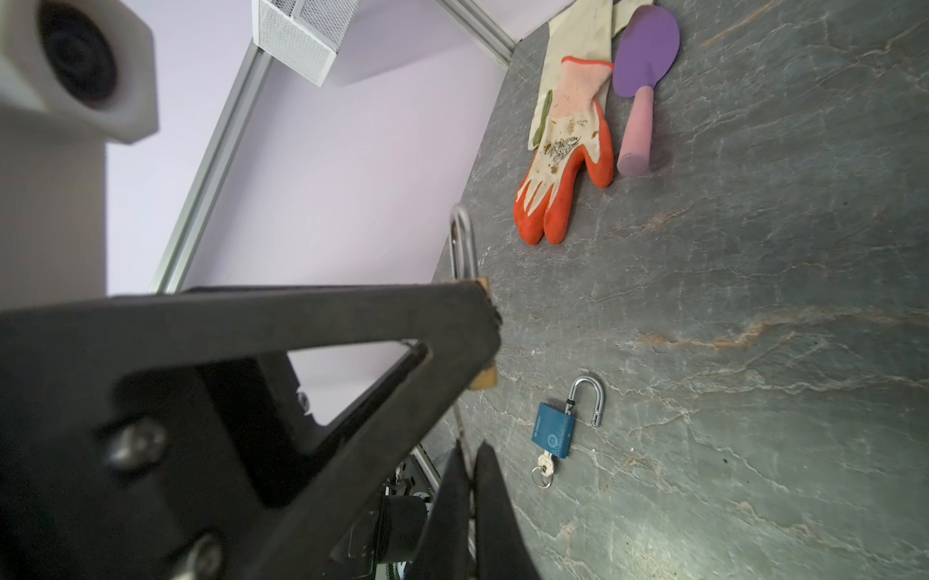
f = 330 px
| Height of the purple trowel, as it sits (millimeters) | 38 |
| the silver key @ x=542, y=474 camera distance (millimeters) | 307 |
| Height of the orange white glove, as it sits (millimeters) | 38 |
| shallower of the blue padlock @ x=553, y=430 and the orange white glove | blue padlock |
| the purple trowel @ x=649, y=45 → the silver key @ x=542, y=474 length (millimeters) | 429 |
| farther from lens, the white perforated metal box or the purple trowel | white perforated metal box |
